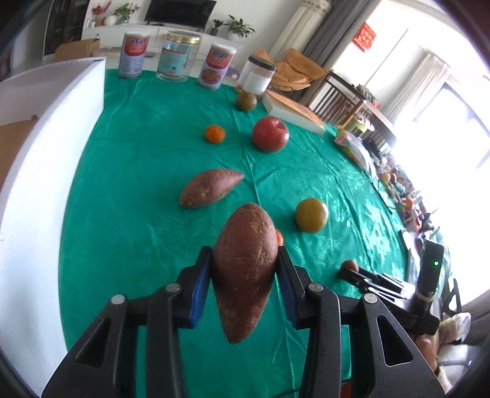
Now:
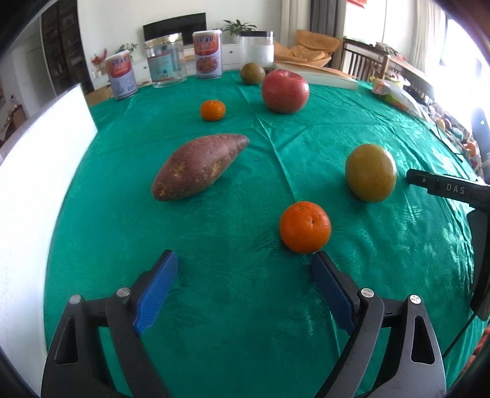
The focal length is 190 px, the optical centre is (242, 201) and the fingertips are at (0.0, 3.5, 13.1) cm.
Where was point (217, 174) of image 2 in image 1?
[222, 197]
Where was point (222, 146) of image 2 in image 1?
[231, 180]
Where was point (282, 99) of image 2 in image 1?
[268, 143]
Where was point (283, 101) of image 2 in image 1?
[267, 145]
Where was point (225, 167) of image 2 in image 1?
[227, 193]
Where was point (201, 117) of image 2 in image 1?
[204, 136]
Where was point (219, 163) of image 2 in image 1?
[227, 191]
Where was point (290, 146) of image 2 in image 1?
[263, 183]
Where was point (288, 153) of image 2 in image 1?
[262, 188]
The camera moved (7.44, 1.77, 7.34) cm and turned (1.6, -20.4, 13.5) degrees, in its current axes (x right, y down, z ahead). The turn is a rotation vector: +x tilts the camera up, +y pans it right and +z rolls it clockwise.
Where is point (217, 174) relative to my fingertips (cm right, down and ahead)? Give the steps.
Match in image 1: (222, 197)
Lens distortion: small
With the camera's turn undone = (222, 197) rotated by (-1.6, 20.4, -13.5) degrees = (290, 199)
Shift in x = 290 - 217 = 73 px
Pixels from centre = 290 - 242 = 48 px
Depth = (focal length * move right - pixels from centre * move ahead) / shift = (190 * 7.44 - 48 * 7.34) / 73 = (1413.6 - 352.32) / 73 = 1061.28 / 73 = 14.5 cm
Right of the camera = (x - centre x) * depth / focal length = (217 - 242) * 14.5 / 190 = -1.9 cm
Down from the camera = (y - centre y) * depth / focal length = (174 - 201) * 14.5 / 190 = -2.1 cm
Offset = (right, down, depth) - fingertips = (-1.9, -2.1, 14.5) - (0.0, 3.5, 13.1) = (-1.9, -5.6, 1.4) cm
Between the fingers? no
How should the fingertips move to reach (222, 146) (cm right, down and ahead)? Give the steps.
Match in image 1: (231, 180)
Lens distortion: small
With the camera's turn undone = (231, 180) rotated by (-1.6, 20.4, -13.5) degrees = (295, 180)
Shift in x = 295 - 222 = 73 px
Pixels from centre = 295 - 242 = 53 px
Depth = (focal length * move right - pixels from centre * move ahead) / shift = (190 * 7.44 - 53 * 7.34) / 73 = (1413.6 - 389.02) / 73 = 1024.58 / 73 = 14.0 cm
Right of the camera ≈ -1.5 cm
Down from the camera ≈ -4.3 cm
Offset = (right, down, depth) - fingertips = (-1.5, -4.3, 14.0) - (0.0, 3.5, 13.1) = (-1.5, -7.8, 0.9) cm
Between the fingers? no
